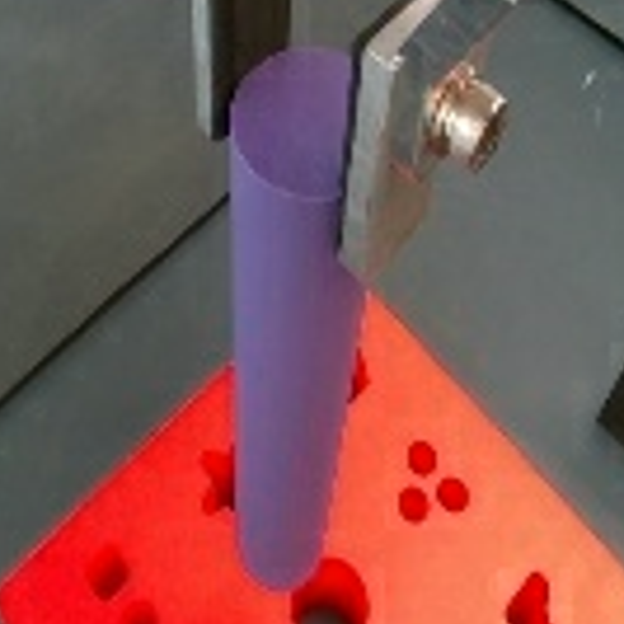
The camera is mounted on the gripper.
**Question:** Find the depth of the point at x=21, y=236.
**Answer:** Around 16.8 inches.

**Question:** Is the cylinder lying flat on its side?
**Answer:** No, it's upright.

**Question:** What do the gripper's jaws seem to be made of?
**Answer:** They seem to be made of metal.

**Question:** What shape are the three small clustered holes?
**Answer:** Round

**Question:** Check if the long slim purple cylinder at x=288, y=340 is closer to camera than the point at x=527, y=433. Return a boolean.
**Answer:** True

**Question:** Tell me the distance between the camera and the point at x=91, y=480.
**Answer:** Around 16.2 inches.

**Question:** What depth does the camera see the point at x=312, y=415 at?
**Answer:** Around 7.6 inches.

